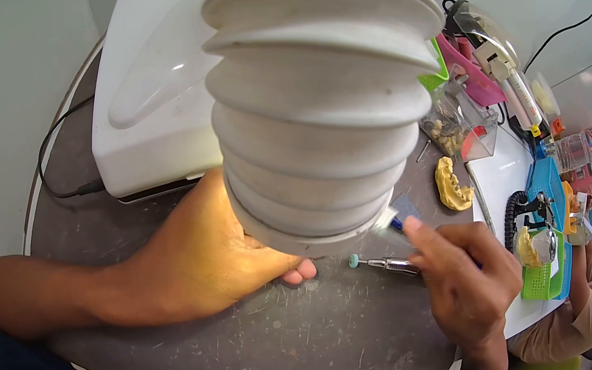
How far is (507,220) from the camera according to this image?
28.6 centimetres

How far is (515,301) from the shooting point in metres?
0.266

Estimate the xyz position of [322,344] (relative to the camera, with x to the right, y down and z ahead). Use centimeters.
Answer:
(2.2, 13.4, 17.7)

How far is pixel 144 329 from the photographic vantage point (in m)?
0.142

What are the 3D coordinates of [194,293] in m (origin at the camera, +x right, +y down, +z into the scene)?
(-0.049, 0.051, 0.103)

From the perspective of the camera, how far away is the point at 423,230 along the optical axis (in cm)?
14.3

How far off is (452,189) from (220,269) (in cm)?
24.3

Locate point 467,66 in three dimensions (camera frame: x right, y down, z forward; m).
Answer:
(0.265, -0.193, 0.286)

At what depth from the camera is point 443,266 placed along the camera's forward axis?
12.6 cm

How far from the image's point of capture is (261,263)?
0.122 metres

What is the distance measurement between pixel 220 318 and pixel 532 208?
466 millimetres

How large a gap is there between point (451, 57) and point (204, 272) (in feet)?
1.326

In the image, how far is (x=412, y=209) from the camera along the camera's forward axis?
232 mm

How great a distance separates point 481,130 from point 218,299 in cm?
32.7

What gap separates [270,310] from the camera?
0.574ft

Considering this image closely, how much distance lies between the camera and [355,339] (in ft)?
0.609
